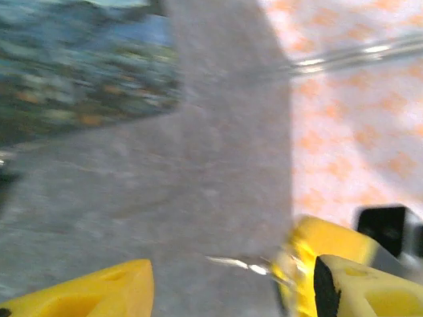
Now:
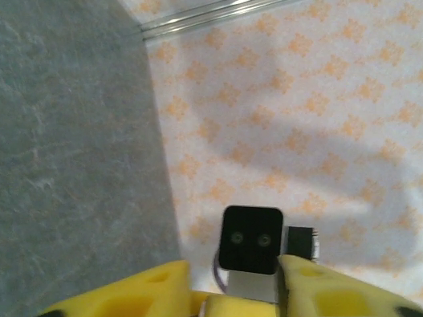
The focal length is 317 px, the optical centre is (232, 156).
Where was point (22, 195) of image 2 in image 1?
[197, 199]
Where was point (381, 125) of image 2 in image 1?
out of view
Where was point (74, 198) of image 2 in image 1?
[226, 210]
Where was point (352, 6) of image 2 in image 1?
out of view
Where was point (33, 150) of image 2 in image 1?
[208, 163]
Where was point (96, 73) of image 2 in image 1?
[255, 103]
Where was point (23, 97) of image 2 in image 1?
[209, 119]
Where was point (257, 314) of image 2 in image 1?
moved
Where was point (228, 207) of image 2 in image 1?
moved
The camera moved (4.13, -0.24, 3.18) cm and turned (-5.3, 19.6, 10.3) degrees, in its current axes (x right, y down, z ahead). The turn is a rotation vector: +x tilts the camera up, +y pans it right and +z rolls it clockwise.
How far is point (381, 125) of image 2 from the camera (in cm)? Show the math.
Match in image 1: out of view, so can't triangulate
Depth by eye ≈ 66.7 cm
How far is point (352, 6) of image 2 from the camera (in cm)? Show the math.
Match in image 1: out of view, so can't triangulate
Depth by eye ≈ 71.0 cm
